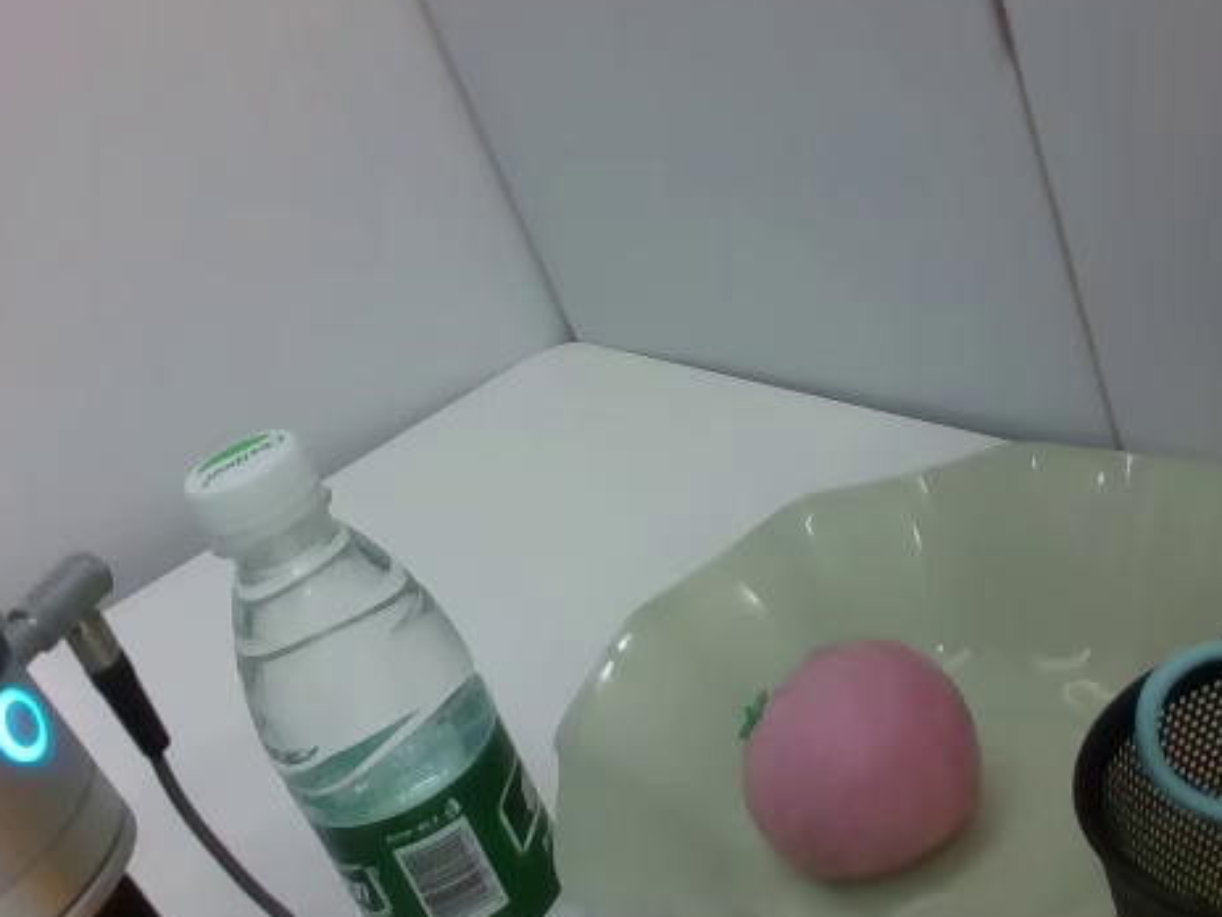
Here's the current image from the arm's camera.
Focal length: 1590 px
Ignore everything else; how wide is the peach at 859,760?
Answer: Probably around 6.6 centimetres.
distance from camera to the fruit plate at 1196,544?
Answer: Approximately 46.1 centimetres.
